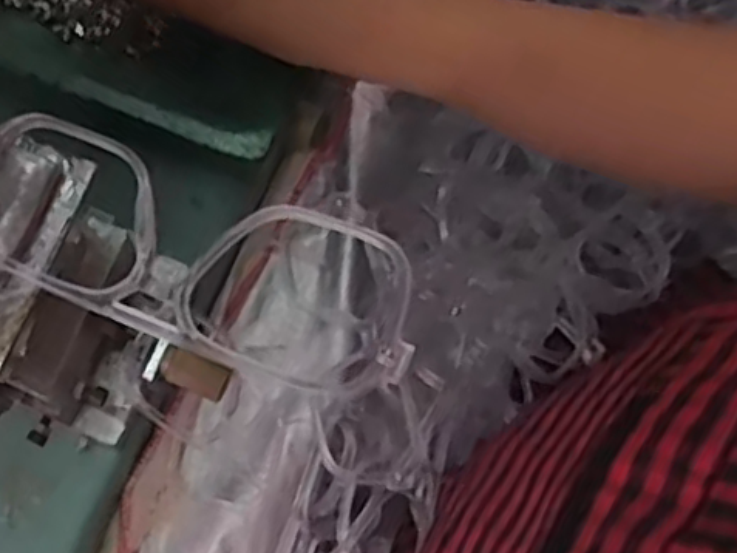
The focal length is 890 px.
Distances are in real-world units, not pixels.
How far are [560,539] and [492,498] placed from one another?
66 millimetres

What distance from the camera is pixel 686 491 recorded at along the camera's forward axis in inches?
11.55

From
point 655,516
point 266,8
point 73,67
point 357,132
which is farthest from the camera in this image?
point 357,132

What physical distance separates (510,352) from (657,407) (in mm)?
173

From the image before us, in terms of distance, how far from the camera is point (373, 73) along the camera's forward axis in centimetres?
39.5

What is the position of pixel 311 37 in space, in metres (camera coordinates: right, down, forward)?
(-0.025, -0.102, 0.381)

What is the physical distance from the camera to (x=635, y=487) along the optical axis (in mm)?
306

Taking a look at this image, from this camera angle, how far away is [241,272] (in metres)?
0.467

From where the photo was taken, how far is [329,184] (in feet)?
1.630

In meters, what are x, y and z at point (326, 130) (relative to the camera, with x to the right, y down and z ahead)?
(-0.024, -0.080, 0.489)

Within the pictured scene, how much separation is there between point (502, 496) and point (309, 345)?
12.6 cm

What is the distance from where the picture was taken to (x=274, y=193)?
475mm

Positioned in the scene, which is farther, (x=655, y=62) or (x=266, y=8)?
(x=655, y=62)

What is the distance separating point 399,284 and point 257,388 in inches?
3.40

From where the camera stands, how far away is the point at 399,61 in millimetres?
394

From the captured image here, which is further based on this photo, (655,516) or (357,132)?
(357,132)

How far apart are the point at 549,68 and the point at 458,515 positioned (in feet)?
0.655

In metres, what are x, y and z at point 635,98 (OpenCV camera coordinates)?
(0.114, -0.079, 0.424)

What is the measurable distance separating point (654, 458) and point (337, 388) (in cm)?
16.7

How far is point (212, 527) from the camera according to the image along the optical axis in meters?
0.428

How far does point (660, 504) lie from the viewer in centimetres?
29.6

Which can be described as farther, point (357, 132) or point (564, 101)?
point (357, 132)

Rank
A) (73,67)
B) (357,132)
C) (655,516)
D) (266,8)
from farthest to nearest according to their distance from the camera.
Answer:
(357,132), (73,67), (266,8), (655,516)
